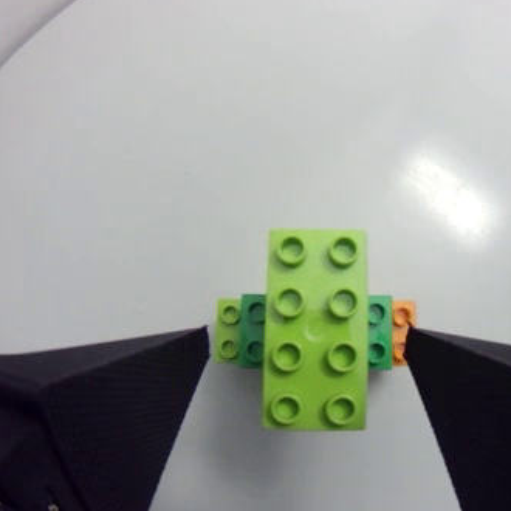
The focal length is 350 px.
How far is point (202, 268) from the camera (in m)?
0.206
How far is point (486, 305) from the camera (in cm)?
19.4
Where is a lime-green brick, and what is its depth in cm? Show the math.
Position in the image: (318, 386)
Edges: (265, 328), (367, 330)
Span in the image = √((367 − 265)² + (330 − 328)²) = 102 px
Actual span ≈ 3.0 cm
Depth = focal length × actual span ÷ span in the image = 350 × 3.0 ÷ 102 = 10.3 cm
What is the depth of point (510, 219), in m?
0.208
